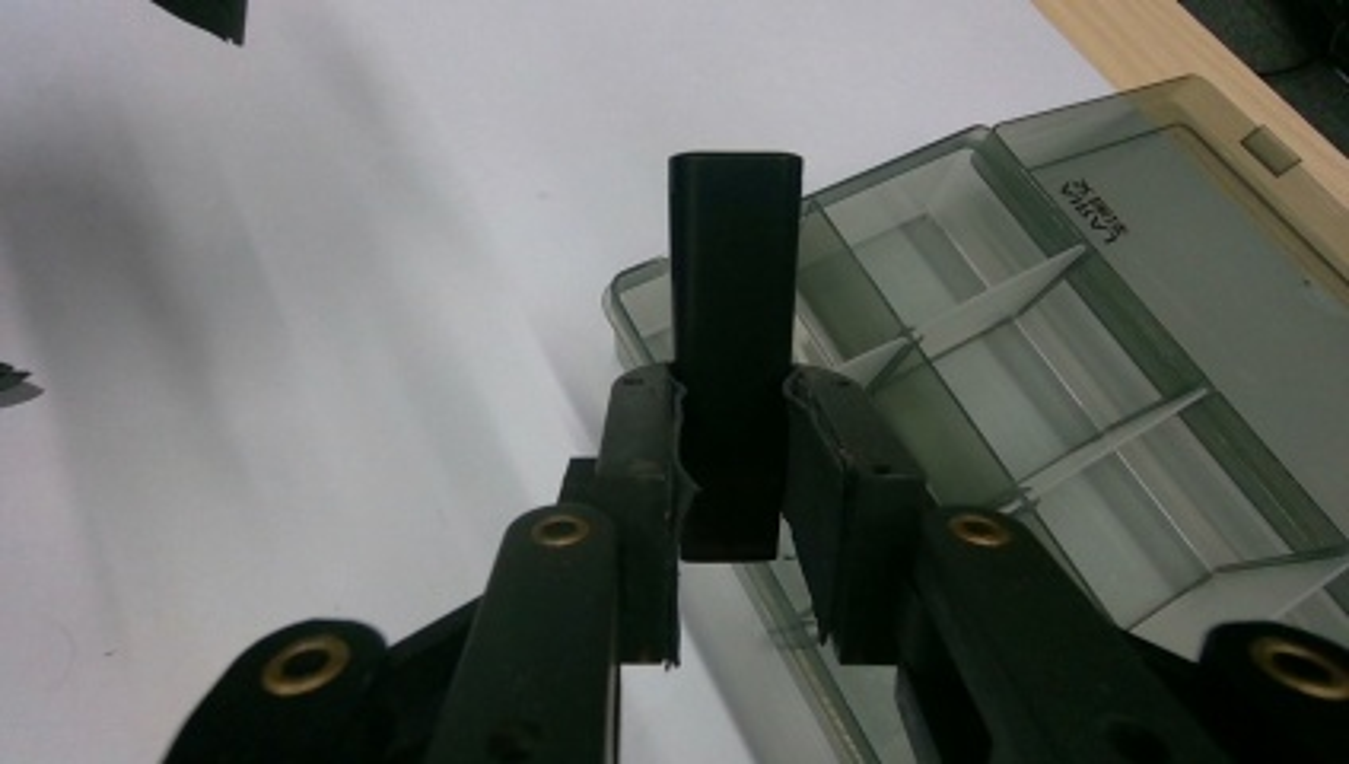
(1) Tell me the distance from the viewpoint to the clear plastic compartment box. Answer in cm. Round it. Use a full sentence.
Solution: Relative to the camera, the clear plastic compartment box sits at a depth of 20 cm.
